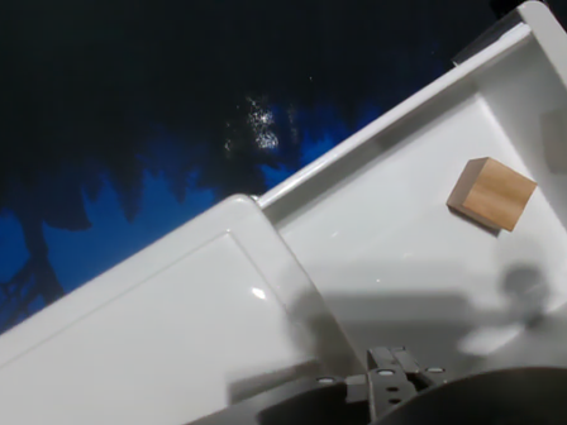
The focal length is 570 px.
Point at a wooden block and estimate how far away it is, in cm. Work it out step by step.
Position in the image: (491, 195)
Endpoints: (459, 176), (522, 211)
Size in the image = √((522 - 459)² + (211 - 176)²) = 72 px
Physical size ≈ 3.8 cm
Depth = focal length × physical size / size in the image = 570 × 3.8 / 72 = 30.1 cm
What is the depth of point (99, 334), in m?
0.227
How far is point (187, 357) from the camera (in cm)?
22.9
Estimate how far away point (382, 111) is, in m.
0.426
